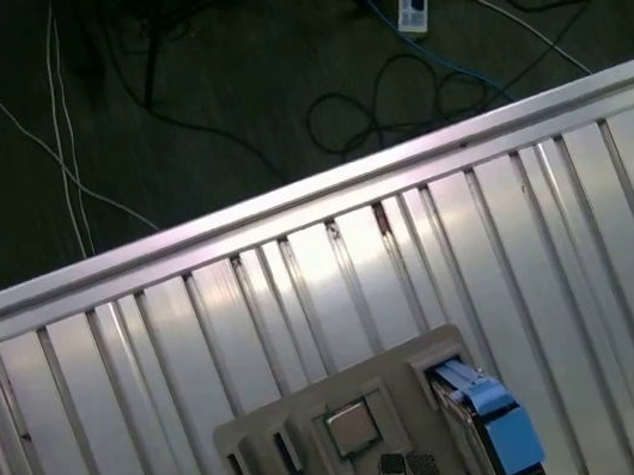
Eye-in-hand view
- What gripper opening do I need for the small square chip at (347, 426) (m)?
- 0.032 m
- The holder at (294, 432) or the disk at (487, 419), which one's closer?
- the disk
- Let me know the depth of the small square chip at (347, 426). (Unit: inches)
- 14.0 in
